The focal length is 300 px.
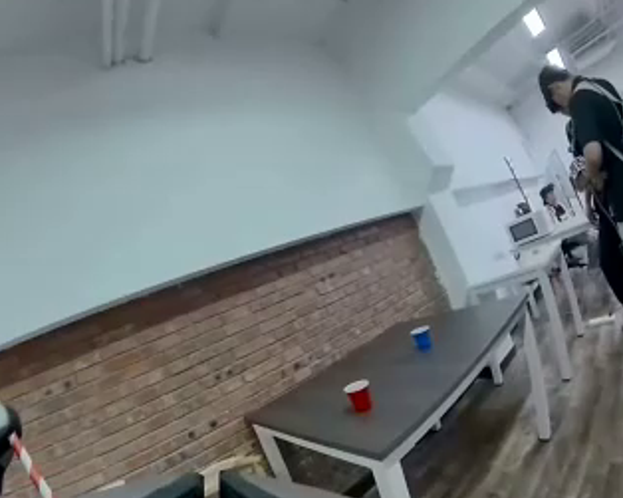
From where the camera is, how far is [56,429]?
77.0cm

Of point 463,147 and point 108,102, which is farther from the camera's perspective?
point 463,147

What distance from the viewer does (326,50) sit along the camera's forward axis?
9.295 ft

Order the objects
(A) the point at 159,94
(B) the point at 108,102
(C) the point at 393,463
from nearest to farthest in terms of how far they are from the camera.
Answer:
(C) the point at 393,463, (B) the point at 108,102, (A) the point at 159,94

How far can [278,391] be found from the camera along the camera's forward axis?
55.52 inches

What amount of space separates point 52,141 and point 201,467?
1762 mm

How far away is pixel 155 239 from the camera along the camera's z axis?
4.038 feet

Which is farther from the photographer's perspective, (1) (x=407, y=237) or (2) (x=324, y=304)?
(1) (x=407, y=237)

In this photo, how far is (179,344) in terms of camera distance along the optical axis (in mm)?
1222

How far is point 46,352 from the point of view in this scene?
34.36 inches

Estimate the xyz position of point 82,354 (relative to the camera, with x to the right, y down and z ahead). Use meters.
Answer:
(-0.946, 0.414, 0.959)

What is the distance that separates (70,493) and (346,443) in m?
1.15

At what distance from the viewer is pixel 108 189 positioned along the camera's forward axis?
3.935ft

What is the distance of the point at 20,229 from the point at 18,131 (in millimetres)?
585

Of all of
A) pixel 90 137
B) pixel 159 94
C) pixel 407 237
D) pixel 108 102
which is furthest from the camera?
pixel 407 237

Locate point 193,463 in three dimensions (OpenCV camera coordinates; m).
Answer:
(-0.475, 0.945, 1.040)

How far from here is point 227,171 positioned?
1.60 meters

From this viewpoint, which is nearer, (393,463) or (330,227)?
(393,463)

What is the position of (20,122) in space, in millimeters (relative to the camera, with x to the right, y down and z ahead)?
(-1383, -769, 1079)

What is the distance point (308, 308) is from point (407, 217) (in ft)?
4.47

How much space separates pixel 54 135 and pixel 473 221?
12.645ft

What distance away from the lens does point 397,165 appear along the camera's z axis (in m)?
2.58

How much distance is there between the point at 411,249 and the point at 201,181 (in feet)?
5.58
